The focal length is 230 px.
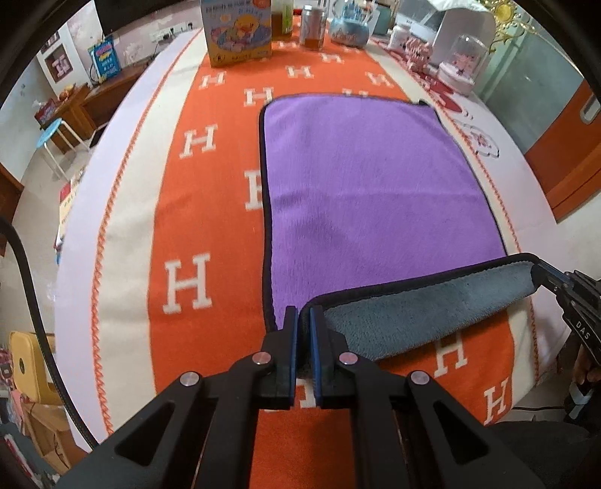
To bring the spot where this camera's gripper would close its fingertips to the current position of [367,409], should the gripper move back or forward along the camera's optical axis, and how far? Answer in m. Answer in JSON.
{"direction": "back", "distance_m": 0.081}

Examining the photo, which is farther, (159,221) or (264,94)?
(264,94)

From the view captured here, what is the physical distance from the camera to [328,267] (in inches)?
7.33

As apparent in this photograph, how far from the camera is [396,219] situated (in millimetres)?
208

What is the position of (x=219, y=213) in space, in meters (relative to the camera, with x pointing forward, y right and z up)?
(0.205, -0.074, 0.039)

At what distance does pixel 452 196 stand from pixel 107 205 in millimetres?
416

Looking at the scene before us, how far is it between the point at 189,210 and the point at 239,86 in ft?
0.77

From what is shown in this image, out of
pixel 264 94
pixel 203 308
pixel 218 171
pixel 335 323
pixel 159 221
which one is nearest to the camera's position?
pixel 335 323

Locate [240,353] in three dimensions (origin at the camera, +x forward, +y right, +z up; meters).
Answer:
(0.165, -0.045, -0.076)

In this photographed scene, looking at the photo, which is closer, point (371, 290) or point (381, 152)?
point (371, 290)

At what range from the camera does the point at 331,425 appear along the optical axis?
148 millimetres

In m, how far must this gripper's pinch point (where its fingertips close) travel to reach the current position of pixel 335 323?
0.02

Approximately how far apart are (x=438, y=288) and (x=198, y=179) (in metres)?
0.24

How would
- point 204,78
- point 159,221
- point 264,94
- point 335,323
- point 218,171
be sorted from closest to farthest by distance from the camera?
point 335,323, point 159,221, point 218,171, point 264,94, point 204,78

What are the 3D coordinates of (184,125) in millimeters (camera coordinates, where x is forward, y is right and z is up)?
(248, -154, 174)

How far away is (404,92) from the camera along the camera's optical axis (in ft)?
1.02

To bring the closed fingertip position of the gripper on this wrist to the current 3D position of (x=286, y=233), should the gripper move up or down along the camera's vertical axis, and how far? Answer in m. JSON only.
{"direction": "up", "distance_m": 0.052}

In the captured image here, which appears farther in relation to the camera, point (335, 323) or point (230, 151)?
point (230, 151)

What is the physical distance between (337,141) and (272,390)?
0.813ft

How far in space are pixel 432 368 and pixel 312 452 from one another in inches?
5.02

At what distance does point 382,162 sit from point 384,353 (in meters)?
0.20

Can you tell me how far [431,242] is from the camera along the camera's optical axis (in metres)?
0.20

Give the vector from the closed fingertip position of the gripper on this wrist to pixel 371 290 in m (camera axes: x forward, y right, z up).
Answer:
(0.006, 0.045, 0.013)

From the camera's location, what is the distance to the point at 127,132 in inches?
9.75

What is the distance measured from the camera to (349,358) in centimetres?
7.2

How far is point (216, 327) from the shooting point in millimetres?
170

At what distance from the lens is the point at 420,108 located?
0.922ft
